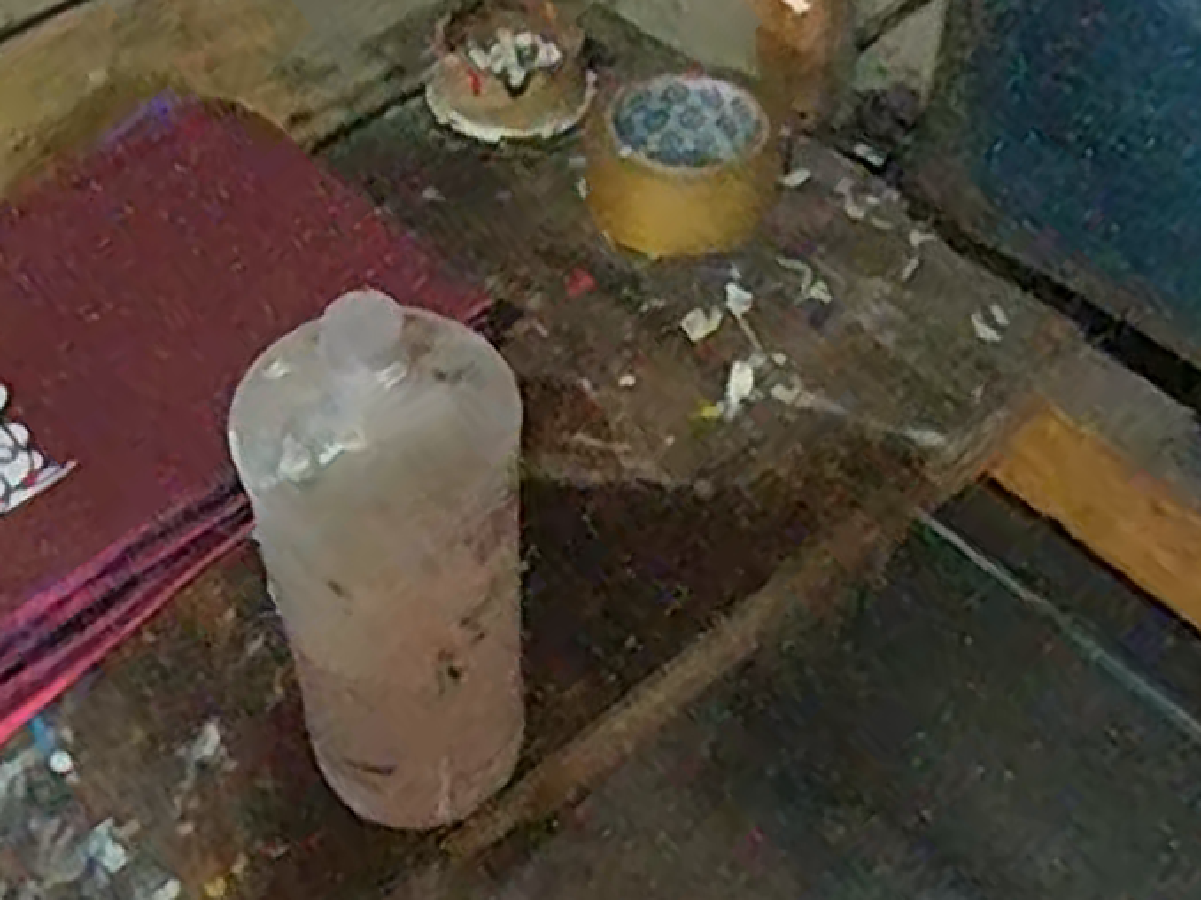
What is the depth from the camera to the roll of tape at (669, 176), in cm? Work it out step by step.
Opposite edges: (586, 164), (778, 164)
Physical span across the line of sight ~ 10.2 cm
Apparent span = 778 - 586 = 192 px
Focal length ~ 1350 px
Distance = focal length * physical span / apparent span = 1350 * 10.2 / 192 = 71.7 cm
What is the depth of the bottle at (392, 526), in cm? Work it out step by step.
Opposite edges: (337, 297), (479, 808)
Physical span across the line of sight ~ 17.3 cm
Apparent span = sqrt((479 - 337)**2 + (808 - 297)**2) = 530 px
Distance = focal length * physical span / apparent span = 1350 * 17.3 / 530 = 44.1 cm
